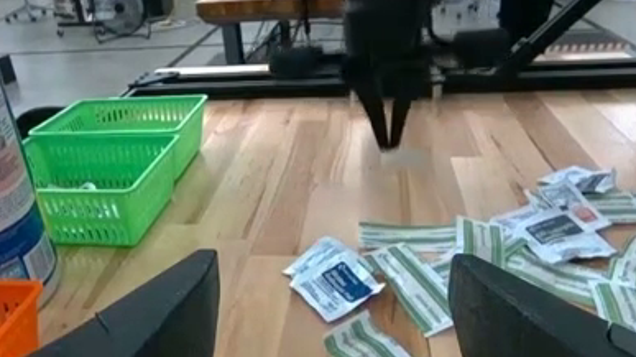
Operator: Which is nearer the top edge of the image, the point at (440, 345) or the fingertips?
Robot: the fingertips
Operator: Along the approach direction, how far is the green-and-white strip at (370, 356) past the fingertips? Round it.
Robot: 6 in
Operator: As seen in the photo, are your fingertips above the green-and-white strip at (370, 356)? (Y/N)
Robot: Y
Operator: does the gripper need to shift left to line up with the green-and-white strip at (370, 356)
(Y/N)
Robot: N
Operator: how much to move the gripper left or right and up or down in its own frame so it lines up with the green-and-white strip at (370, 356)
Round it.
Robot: right by 1 in and down by 5 in
